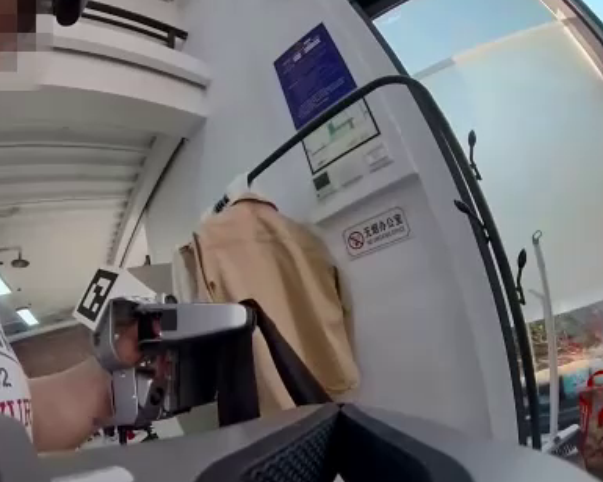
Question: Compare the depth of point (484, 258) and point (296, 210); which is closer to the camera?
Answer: Point (484, 258) and point (296, 210) differ in depth, and the closer of them is point (484, 258).

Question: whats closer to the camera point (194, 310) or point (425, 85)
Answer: Between point (194, 310) and point (425, 85), the lens is nearest to point (194, 310).

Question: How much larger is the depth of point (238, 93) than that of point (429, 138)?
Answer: From the viewpoint, point (238, 93) is farther than point (429, 138) by approximately 25.1 inches.

